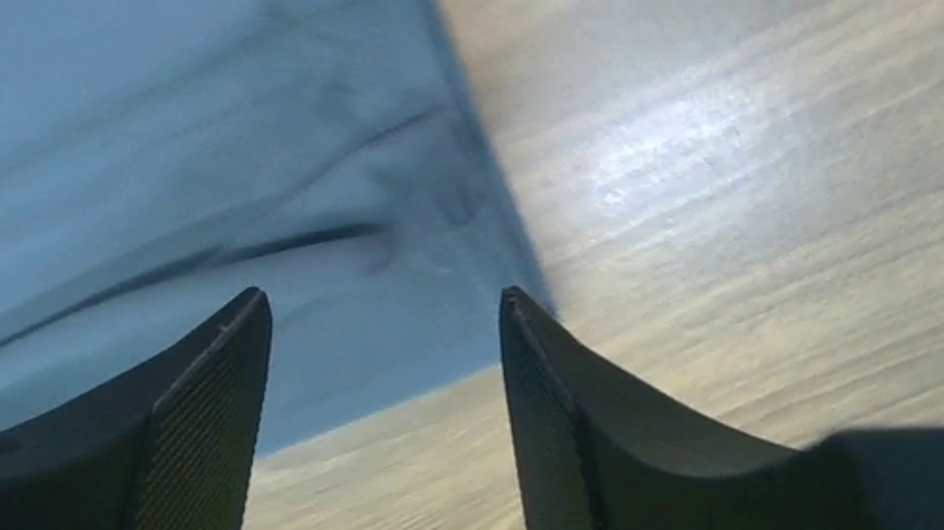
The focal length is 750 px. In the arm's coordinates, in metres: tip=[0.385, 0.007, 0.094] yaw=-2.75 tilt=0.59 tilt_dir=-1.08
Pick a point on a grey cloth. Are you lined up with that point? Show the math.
Grey cloth: pixel (127, 75)
Going straight down, the gripper lands at: (407, 195)
Gap right in the image ≈ -0.081 m
Gap up in the image ≈ 0.036 m
Image right, in the arm's axes = (cos(yaw), sin(yaw)) = (cos(-2.75), sin(-2.75)) = (-0.924, -0.382)
Image up, in the arm's axes = (-sin(yaw), cos(yaw)) = (0.382, -0.924)
Move = gap right × image right + gap up × image up = -0.081 × (-0.924, -0.382) + 0.036 × (0.382, -0.924) = (0.089, -0.002) m
Target = tip + move = (0.385, 0.007) + (0.089, -0.002) = (0.474, 0.005) m
Distance to move = √(0.089² + (-0.002)²) = 0.089 m
Lined up (within 0.02 m)? 0.089 ≥ 0.02, so no
